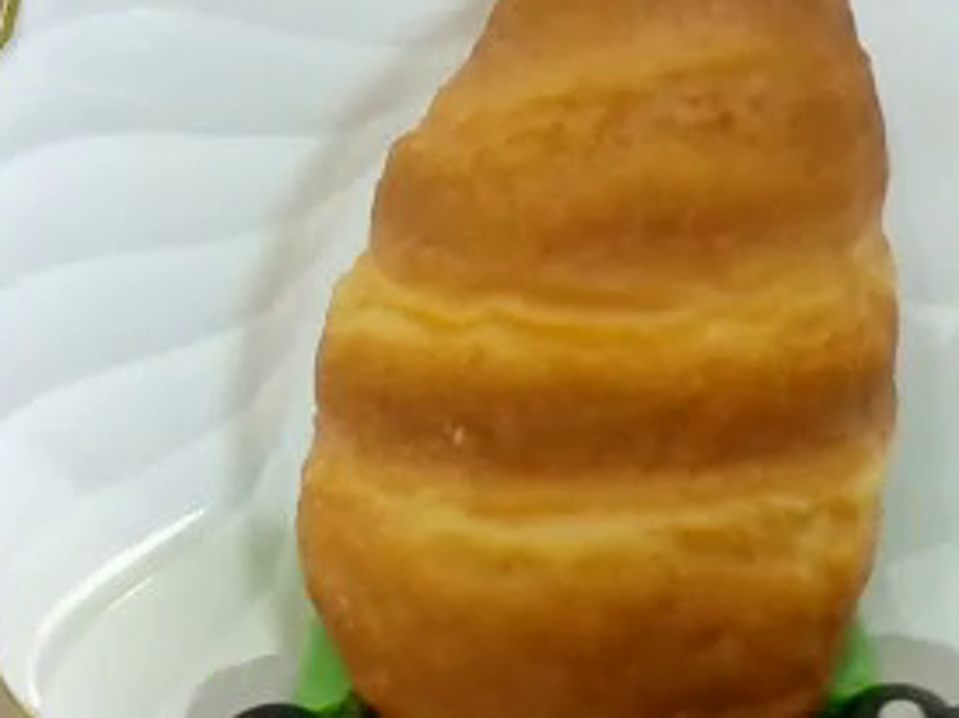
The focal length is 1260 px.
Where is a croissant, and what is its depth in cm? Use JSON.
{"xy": [586, 523], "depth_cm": 10.6}
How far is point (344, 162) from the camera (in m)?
0.14
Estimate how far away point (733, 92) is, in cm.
10.6
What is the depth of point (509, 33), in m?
0.12
